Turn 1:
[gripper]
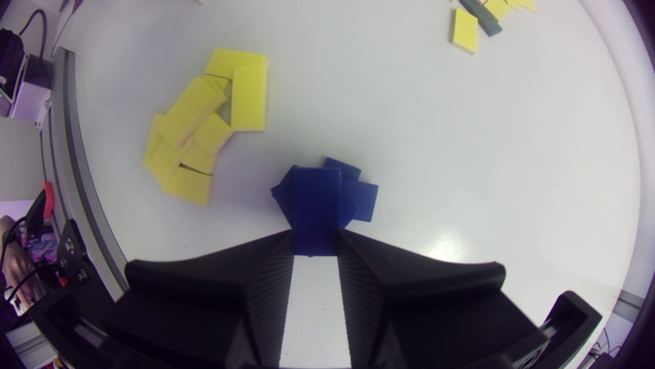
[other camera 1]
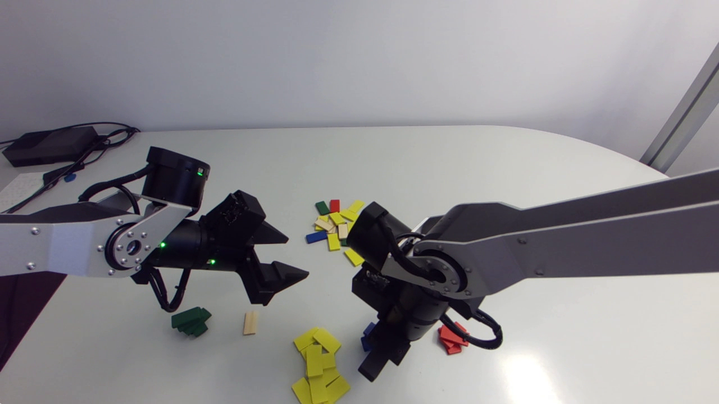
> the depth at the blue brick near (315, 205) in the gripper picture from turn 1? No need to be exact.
roughly 12 cm
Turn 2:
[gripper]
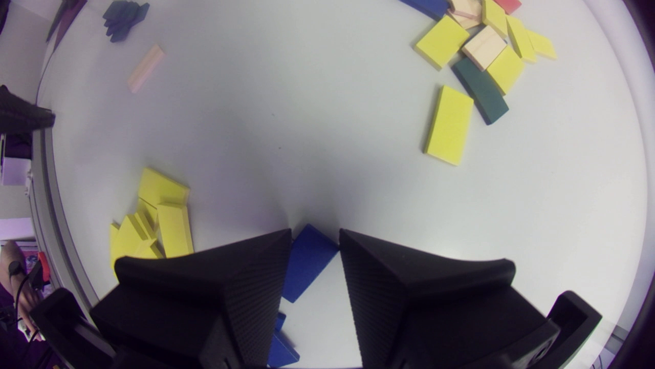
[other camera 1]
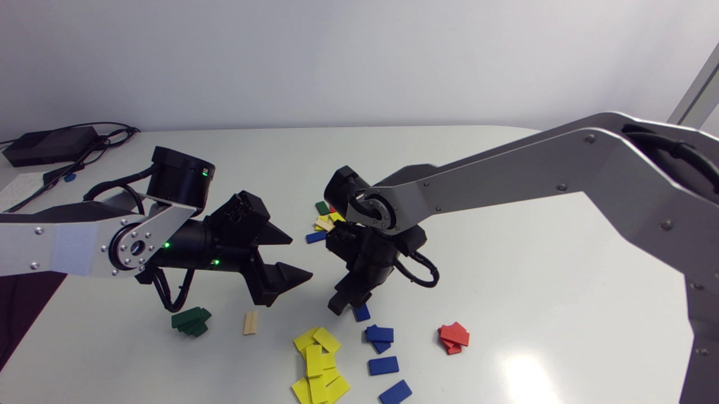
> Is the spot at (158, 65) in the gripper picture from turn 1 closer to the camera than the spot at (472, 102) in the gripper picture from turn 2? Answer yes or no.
no
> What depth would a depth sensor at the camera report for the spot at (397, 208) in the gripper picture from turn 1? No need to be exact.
roughly 14 cm
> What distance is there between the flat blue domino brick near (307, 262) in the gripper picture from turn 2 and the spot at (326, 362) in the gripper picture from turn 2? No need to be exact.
roughly 8 cm
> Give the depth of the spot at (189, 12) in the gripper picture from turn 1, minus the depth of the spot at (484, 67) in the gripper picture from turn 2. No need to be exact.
4 cm
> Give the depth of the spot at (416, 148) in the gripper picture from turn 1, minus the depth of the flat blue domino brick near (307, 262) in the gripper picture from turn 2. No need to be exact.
2 cm
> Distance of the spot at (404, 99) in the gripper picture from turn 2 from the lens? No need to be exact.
roughly 12 cm
